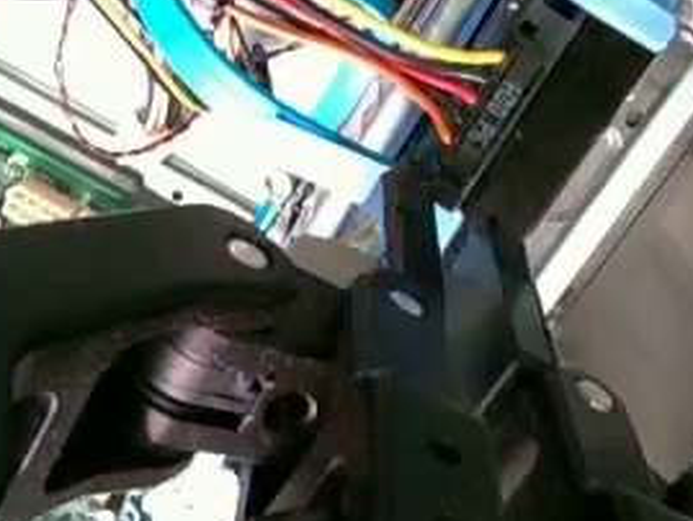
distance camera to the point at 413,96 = 0.166 metres
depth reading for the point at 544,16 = 0.161 metres
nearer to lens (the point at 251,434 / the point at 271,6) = the point at 251,434
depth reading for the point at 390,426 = 0.092 metres
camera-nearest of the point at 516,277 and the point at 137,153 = the point at 516,277
